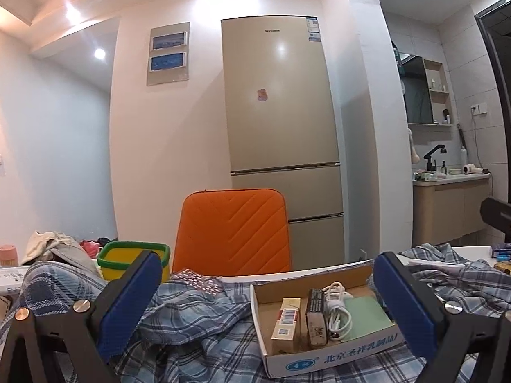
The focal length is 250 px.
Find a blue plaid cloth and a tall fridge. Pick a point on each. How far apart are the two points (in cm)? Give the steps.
Blue plaid cloth: pixel (190, 365), depth: about 23.3 cm
Tall fridge: pixel (279, 102), depth: about 112.7 cm
Gap in the image plane: about 60.0 cm
Depth gap = 112.7 - 23.3 = 89.4 cm
Straight-line distance = sqrt(gap in the image plane^2 + depth gap^2) = sqrt(60.0^2 + 89.4^2) = 107.7 cm
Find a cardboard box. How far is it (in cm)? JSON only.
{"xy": [267, 296], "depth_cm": 38.1}
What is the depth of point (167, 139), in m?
1.58
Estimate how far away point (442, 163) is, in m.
1.67
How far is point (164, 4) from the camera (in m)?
1.54
